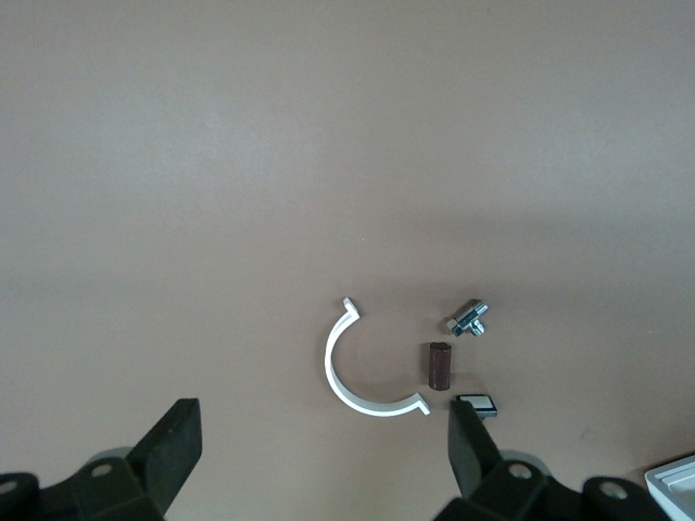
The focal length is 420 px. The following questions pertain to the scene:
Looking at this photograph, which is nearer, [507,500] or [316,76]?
[507,500]

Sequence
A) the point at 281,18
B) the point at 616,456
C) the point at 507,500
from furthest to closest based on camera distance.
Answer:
the point at 616,456, the point at 281,18, the point at 507,500

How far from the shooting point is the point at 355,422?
2.022 ft

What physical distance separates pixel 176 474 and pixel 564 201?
56.2cm

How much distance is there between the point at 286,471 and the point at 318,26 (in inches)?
24.36

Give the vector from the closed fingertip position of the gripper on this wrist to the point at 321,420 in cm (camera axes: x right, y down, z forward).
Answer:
(-3.2, 16.6, 45.1)

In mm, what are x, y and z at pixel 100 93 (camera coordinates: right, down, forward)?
(-316, -216, 526)

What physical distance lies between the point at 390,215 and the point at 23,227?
0.491 m

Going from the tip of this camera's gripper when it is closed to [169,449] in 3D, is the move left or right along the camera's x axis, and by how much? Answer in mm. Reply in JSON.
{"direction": "left", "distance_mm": 45}

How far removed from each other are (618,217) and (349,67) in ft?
1.332

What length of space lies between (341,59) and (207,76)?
16.8 cm

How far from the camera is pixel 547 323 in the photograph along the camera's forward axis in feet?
1.930

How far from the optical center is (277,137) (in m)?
0.537

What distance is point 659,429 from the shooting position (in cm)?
62.2

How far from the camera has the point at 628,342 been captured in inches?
23.40

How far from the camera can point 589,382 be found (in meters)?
0.606

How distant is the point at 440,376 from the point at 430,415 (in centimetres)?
7.9

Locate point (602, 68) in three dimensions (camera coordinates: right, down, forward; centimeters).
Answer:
(31.5, -24.7, 52.4)

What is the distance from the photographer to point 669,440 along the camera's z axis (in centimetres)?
62.5

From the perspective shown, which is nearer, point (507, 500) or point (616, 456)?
point (507, 500)

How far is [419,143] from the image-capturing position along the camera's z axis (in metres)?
0.540

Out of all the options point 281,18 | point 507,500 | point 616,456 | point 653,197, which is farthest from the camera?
point 616,456

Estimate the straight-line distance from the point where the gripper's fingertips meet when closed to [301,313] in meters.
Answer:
0.423

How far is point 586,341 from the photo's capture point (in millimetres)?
594

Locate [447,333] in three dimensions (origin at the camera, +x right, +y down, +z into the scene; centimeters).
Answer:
(13.6, 9.6, 59.0)

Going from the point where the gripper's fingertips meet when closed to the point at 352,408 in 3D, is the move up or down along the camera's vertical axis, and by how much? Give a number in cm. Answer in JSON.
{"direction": "down", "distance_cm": 14.7}
